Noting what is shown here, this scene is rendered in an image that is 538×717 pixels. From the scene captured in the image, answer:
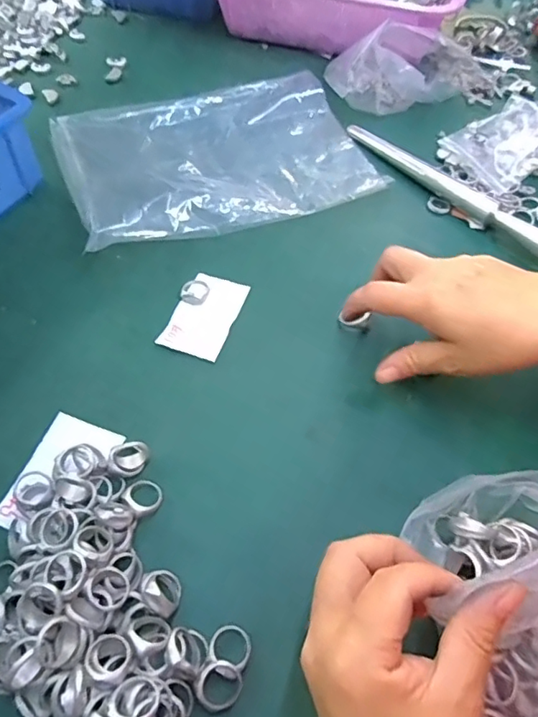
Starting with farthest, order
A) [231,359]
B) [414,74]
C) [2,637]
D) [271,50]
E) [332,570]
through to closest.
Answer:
[271,50] → [414,74] → [231,359] → [2,637] → [332,570]

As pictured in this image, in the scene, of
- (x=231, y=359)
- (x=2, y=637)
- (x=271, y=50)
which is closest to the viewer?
(x=2, y=637)

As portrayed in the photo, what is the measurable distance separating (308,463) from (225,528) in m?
0.07

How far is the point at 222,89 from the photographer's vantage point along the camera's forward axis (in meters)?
0.60

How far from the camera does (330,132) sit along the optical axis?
55.5 centimetres

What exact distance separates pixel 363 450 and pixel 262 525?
0.08m

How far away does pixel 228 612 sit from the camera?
0.31 m

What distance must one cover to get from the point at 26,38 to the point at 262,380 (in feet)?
1.85

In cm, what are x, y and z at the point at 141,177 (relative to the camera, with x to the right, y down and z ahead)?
(-12.2, -17.2, 49.0)

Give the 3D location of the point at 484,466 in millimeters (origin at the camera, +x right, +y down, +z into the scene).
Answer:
(141, 70, 357)

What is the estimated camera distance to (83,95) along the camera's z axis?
0.59 m

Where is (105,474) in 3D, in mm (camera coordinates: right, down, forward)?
(-105, 74, 343)

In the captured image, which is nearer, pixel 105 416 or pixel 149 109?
pixel 105 416

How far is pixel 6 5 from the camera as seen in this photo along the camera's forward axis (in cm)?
64.2

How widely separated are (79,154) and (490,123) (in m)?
0.42

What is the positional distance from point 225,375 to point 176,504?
9.9 cm

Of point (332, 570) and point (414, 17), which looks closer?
point (332, 570)

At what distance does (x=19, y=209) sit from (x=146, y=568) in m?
0.36

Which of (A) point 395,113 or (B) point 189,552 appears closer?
(B) point 189,552

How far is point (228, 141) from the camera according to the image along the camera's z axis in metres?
0.54

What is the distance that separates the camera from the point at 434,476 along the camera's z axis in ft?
1.16

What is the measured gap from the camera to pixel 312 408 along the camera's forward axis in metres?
0.38

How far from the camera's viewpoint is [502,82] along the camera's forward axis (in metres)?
0.60
